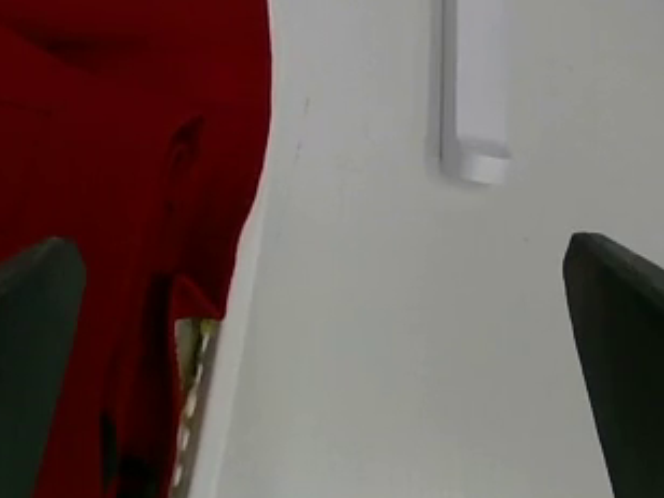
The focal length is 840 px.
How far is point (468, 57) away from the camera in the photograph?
0.451 m

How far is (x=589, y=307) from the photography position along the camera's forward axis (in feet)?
0.463

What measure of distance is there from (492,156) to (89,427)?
0.247 meters

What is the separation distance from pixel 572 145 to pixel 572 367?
12.8cm

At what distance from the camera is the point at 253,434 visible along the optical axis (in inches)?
14.39

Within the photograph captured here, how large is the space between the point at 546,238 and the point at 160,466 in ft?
0.780

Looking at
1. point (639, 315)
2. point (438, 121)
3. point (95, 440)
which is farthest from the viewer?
point (438, 121)

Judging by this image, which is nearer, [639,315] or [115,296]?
[639,315]

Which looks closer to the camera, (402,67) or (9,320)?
(9,320)

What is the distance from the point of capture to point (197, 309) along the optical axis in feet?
0.978

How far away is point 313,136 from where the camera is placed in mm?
420

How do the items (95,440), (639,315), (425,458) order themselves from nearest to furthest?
(639,315)
(95,440)
(425,458)

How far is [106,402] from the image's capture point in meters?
0.271

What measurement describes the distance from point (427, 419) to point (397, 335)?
0.039 metres

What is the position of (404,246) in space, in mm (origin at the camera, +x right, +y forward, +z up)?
(33, 411, 2)

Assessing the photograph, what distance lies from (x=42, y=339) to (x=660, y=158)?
42.8cm

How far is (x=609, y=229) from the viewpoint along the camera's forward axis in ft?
1.500

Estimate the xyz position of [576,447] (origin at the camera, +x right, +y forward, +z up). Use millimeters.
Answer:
(113, 403, -91)

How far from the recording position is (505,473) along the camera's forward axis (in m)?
0.391

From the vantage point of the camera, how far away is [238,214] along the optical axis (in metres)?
0.316

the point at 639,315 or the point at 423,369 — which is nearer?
the point at 639,315

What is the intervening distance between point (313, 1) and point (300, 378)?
20.7 cm

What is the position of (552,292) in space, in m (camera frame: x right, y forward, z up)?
(0.109, 0.427, -0.021)
